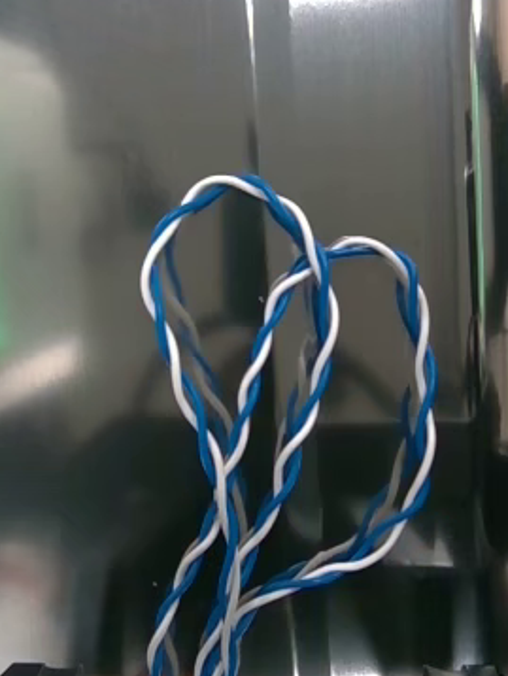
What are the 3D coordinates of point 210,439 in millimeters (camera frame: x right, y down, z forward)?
(-6, 14, 104)

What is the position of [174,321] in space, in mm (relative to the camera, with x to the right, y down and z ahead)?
(-11, -2, 107)

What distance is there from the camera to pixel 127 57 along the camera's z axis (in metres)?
0.101

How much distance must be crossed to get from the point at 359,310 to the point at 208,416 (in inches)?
1.05

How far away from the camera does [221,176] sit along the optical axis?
0.336ft

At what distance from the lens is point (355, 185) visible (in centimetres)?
10.3

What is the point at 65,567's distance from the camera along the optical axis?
0.373 feet

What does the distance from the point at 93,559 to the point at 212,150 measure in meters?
0.063

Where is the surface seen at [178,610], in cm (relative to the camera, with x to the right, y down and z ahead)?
(-1.1, 4.1, 11.3)

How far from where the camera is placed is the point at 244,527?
10.9 cm

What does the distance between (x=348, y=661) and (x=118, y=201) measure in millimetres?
77

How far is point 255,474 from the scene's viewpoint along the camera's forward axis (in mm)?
109

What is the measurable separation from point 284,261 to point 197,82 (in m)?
0.027

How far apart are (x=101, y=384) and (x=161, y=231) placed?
0.95 inches

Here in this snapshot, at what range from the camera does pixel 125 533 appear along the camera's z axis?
0.112m

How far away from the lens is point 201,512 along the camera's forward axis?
0.364ft

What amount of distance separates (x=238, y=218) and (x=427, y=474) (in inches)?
1.78

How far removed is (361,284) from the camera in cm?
10.5
